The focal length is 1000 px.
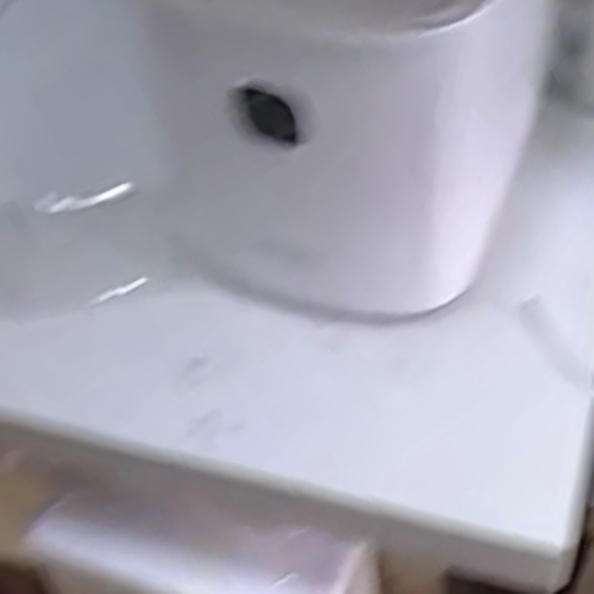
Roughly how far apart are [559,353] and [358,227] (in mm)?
167

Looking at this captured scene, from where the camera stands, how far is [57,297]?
2.411 ft

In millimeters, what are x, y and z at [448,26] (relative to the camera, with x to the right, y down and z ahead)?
(79, -141, 512)

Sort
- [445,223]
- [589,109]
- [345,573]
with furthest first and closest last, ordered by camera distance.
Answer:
[589,109]
[345,573]
[445,223]

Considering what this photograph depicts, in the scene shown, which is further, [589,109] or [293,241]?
[589,109]

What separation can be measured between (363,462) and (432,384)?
7.3cm

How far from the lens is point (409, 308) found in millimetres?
675

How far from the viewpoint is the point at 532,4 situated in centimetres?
57.2

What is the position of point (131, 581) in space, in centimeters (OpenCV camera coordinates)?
(-12.2, 21.3, 77.4)

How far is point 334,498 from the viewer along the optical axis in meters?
0.624

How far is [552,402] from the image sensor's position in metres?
0.645

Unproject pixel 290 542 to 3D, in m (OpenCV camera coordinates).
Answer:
(-0.003, 0.180, 0.740)

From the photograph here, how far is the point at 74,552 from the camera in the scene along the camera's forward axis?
0.783m

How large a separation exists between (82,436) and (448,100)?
0.312m

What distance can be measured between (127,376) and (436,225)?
0.229 metres

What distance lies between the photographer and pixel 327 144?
22.60 inches

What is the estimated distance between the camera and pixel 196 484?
2.178 ft

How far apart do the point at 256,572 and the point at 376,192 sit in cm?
31.8

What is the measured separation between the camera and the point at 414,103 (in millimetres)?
543

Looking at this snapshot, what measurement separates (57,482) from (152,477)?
5.19 inches

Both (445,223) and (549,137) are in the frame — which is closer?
(445,223)

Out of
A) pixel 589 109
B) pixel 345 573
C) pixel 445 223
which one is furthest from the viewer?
pixel 589 109

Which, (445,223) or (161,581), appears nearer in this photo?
(445,223)
